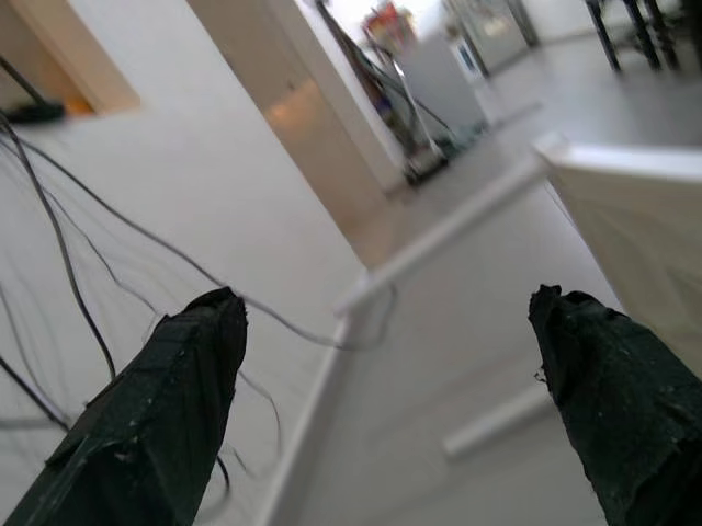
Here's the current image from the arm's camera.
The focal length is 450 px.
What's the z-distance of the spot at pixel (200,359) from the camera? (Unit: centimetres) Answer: 7.6
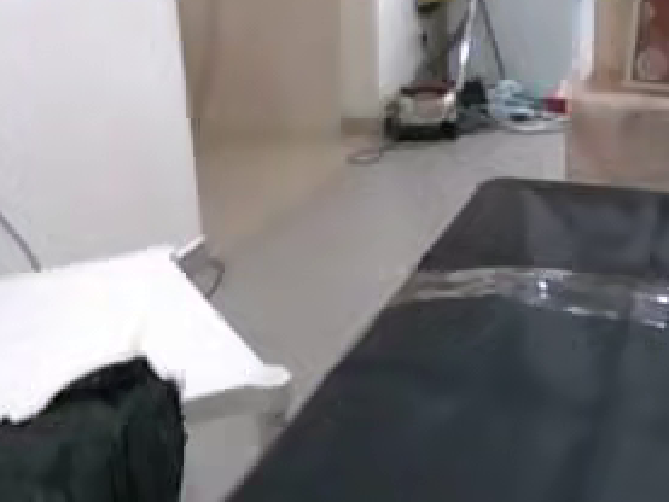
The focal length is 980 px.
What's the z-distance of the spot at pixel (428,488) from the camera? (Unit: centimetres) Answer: 40.4
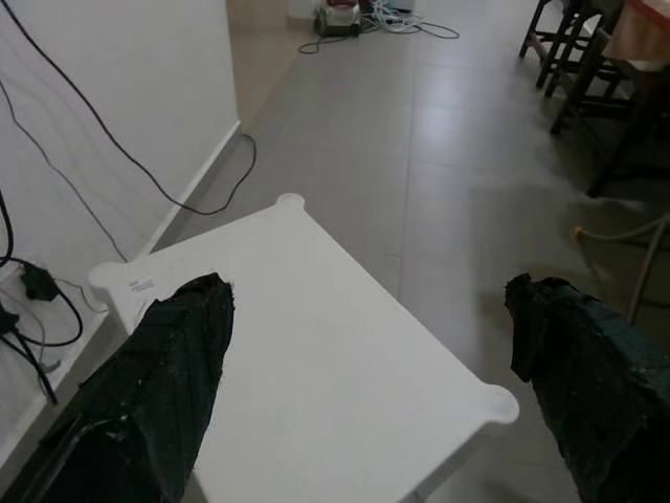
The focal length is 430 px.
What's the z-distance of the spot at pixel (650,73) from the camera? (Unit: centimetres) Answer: 122.9
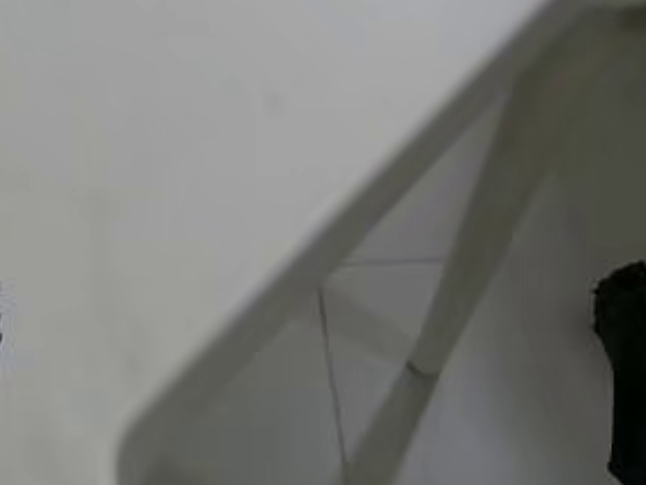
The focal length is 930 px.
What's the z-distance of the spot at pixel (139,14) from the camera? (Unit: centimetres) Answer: 30.8
